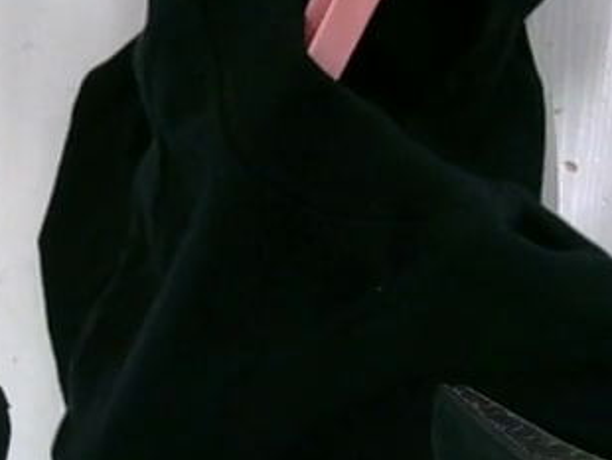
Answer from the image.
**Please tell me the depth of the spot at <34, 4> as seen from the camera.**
42.2 centimetres

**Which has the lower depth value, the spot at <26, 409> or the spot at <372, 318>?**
the spot at <372, 318>

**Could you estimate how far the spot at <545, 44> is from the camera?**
35.3 centimetres

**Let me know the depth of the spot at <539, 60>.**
35.3 centimetres

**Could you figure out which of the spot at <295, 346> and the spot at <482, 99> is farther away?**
the spot at <482, 99>

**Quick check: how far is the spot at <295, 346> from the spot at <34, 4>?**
28.0 centimetres

